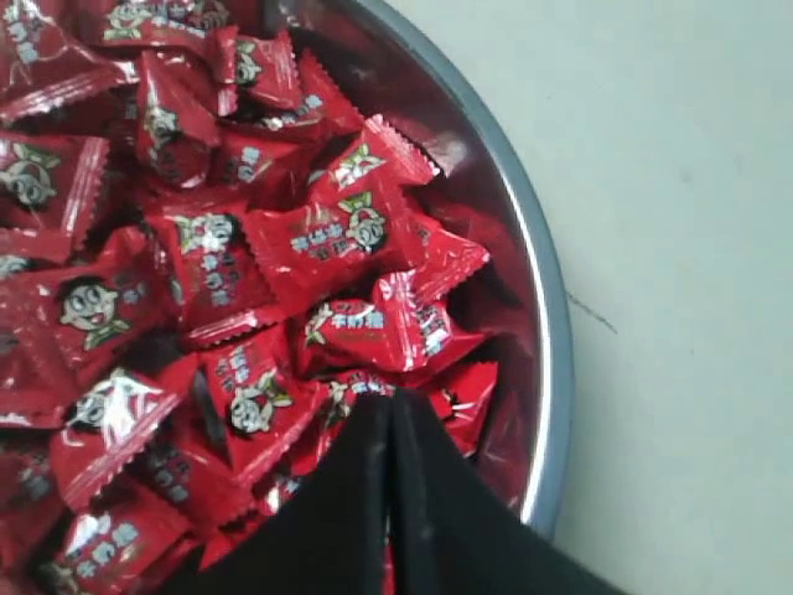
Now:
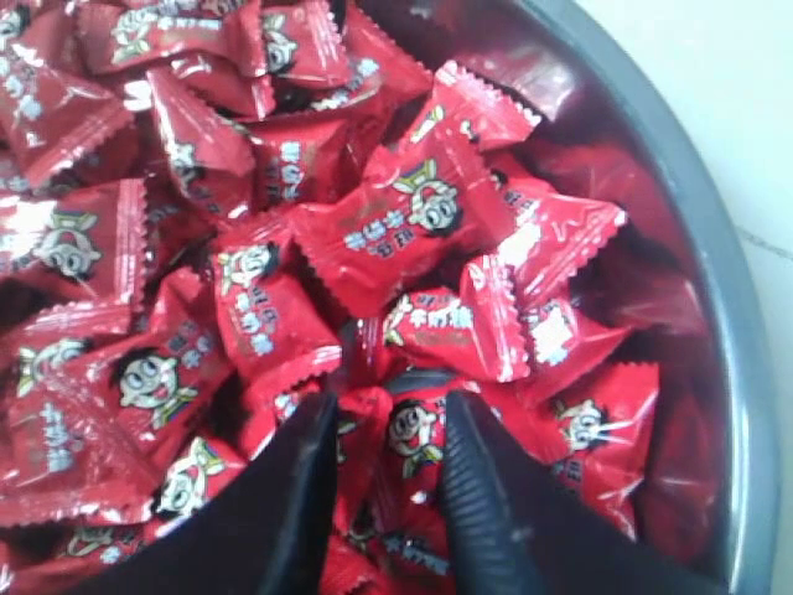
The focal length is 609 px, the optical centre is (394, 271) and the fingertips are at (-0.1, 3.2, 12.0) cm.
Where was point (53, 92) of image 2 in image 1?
[54, 45]
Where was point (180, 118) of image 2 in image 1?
[166, 92]
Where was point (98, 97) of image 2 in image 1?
[93, 60]
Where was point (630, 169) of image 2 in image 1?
[497, 224]
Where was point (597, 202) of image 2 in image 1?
[471, 242]
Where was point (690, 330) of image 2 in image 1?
[522, 339]
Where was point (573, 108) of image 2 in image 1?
[463, 171]
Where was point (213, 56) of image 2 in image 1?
[195, 57]
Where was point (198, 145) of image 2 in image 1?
[180, 115]
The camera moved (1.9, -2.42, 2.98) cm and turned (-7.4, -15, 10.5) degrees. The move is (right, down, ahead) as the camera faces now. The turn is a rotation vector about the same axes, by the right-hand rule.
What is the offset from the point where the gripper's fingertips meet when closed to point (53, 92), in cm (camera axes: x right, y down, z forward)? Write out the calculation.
In image 1: (54, 45)
Lens distortion: small
With the camera's turn undone = (54, 45) rotated by (7.4, 15, -10.5) degrees = (190, 31)
Shift in x = 190 - 53 = 137 px
Pixels from centre = 190 - 394 = -204 px
Depth = (focal length * move right - pixels from centre * move ahead) / shift = (609 * 1.9 - (-204) * 2.98) / 137 = (1157.1 - (-607.92)) / 137 = 1765.02 / 137 = 12.9 cm
Right of the camera ≈ -7.1 cm
Down from the camera ≈ -3.7 cm
From the fingertips = (right, down, depth) - fingertips = (-7.1, -3.7, 12.9) - (-0.1, 3.2, 12.0) = (-7.0, -6.9, 0.9) cm
Would closing now pinch that exact spot? no
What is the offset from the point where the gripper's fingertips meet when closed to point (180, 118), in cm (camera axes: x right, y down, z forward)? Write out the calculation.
In image 1: (166, 92)
Lens distortion: small
With the camera's turn undone = (166, 92) rotated by (7.4, 15, -10.5) degrees = (294, 48)
Shift in x = 294 - 180 = 114 px
Pixels from centre = 294 - 394 = -100 px
Depth = (focal length * move right - pixels from centre * move ahead) / shift = (609 * 1.9 - (-100) * 2.98) / 114 = (1157.1 - (-298)) / 114 = 1455.1 / 114 = 12.8 cm
Right of the camera = (x - centre x) * depth / focal length = (180 - 394) * 12.8 / 609 = -4.5 cm
Down from the camera = (y - centre y) * depth / focal length = (118 - 271) * 12.8 / 609 = -3.2 cm
From the fingertips = (right, down, depth) - fingertips = (-4.5, -3.2, 12.8) - (-0.1, 3.2, 12.0) = (-4.4, -6.4, 0.8) cm
Would closing now pinch that exact spot? no
